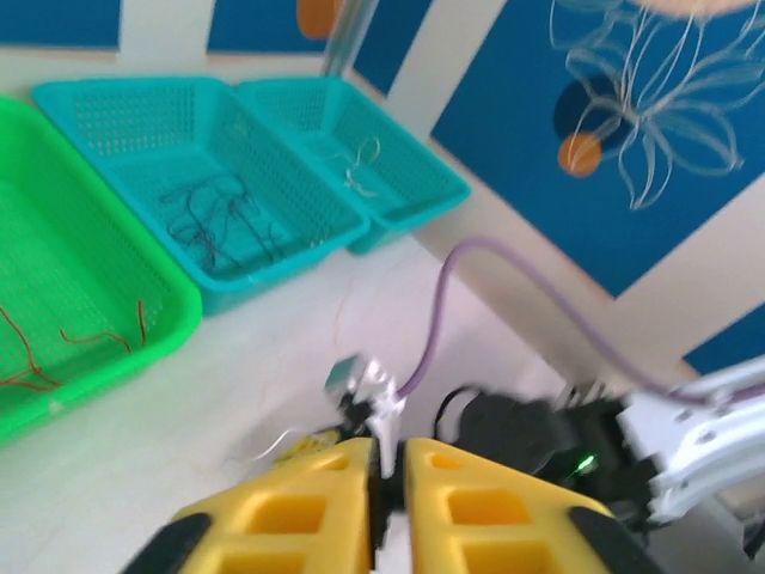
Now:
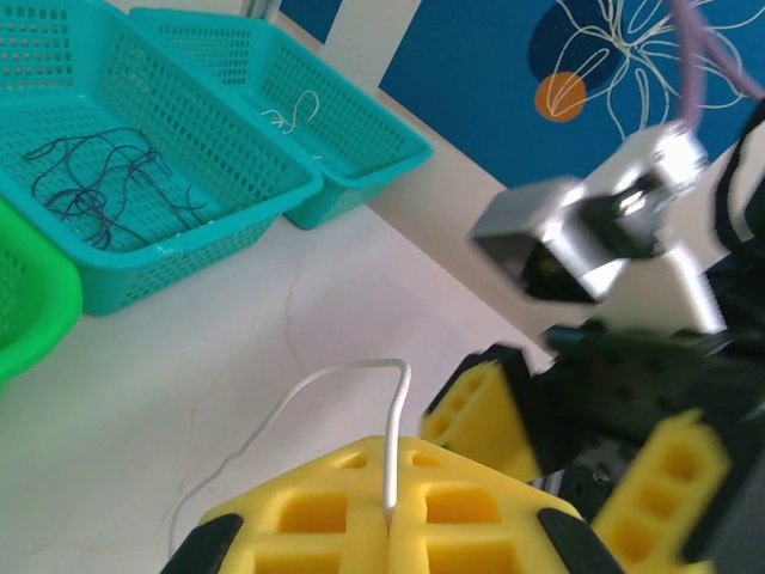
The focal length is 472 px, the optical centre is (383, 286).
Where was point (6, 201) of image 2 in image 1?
[161, 245]
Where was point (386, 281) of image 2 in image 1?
[420, 302]
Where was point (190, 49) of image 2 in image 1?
[279, 106]
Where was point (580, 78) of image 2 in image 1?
[596, 141]
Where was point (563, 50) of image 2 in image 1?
[582, 117]
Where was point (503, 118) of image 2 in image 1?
[531, 169]
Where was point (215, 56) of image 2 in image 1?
[298, 110]
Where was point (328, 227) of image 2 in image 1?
[376, 254]
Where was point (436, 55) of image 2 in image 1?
[477, 113]
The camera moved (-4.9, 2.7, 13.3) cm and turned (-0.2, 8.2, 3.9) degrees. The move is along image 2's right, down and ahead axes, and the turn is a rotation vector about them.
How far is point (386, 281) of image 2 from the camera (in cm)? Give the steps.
Match in image 1: (420, 302)
Lens distortion: small
Without the rotation = (420, 302) rotated by (0.2, -8.2, -3.9) degrees = (353, 300)
Disparity in x = 353 - 386 = -33 px
Pixels from centre = 353 - 383 = -30 px
Depth = (focal length * move right - pixels from centre * move ahead) / disparity = (472 * (-4.9) - (-30) * 13.3) / (-33) = (-2312.8 - (-399)) / (-33) = -1913.8 / (-33) = 58.0 cm
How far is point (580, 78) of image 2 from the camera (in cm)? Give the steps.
Match in image 1: (596, 141)
Lens distortion: small
Without the rotation = (596, 141) rotated by (0.2, -8.2, -3.9) degrees = (510, 135)
Disparity in x = 510 - 580 = -70 px
Pixels from centre = 510 - 383 = 127 px
Depth = (focal length * move right - pixels from centre * move ahead) / disparity = (472 * (-4.9) - 127 * 13.3) / (-70) = (-2312.8 - 1689.1) / (-70) = -4001.9 / (-70) = 57.2 cm
